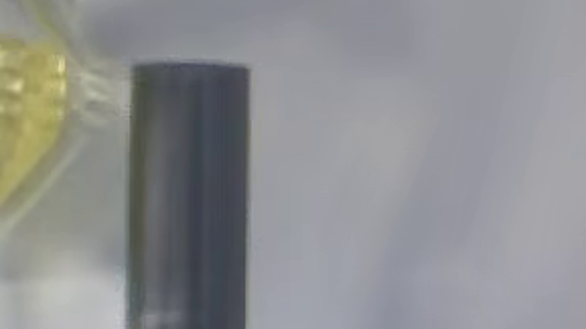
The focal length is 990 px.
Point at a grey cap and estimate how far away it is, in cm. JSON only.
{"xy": [189, 206], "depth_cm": 10.2}
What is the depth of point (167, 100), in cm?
10.1
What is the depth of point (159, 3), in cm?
16.1
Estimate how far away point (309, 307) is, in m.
0.164
